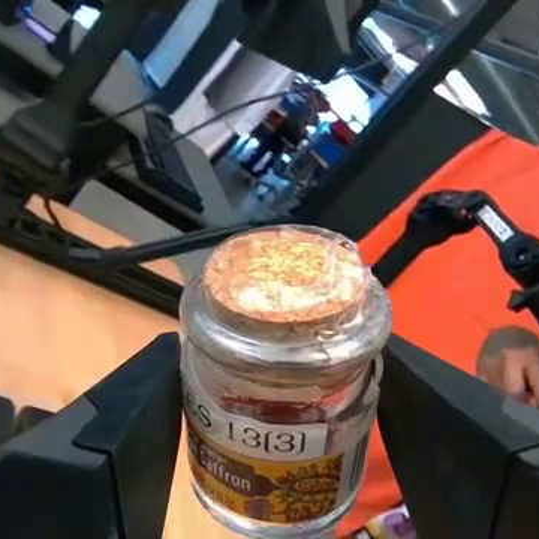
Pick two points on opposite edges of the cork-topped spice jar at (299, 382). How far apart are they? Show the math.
Physical size ≈ 3.6 cm
Endpoints: (181, 382), (379, 382)
Size in the image = 379 - 181 = 198 px
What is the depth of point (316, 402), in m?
0.079
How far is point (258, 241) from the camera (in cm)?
9.3
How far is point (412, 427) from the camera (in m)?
0.081
